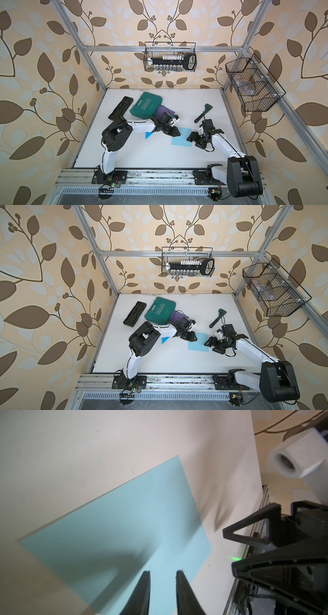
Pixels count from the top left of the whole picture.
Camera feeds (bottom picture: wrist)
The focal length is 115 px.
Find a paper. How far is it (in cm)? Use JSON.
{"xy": [124, 516], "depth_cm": 9.7}
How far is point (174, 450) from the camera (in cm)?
13.0
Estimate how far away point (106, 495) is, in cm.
8.8
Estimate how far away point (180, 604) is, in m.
0.078
